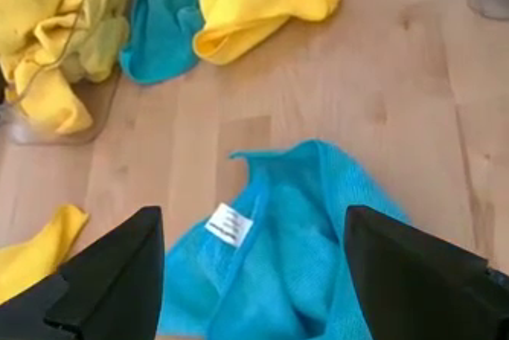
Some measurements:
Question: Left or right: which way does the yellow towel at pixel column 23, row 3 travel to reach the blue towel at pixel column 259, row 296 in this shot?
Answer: Right.

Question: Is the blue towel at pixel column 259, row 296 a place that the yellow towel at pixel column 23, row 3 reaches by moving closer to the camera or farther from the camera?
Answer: Closer.

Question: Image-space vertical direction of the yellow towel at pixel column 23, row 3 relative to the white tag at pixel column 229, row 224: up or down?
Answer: Up.

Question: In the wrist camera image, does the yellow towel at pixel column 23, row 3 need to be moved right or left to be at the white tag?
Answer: Right.

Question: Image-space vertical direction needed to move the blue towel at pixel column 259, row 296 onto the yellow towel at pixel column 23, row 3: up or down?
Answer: Up.

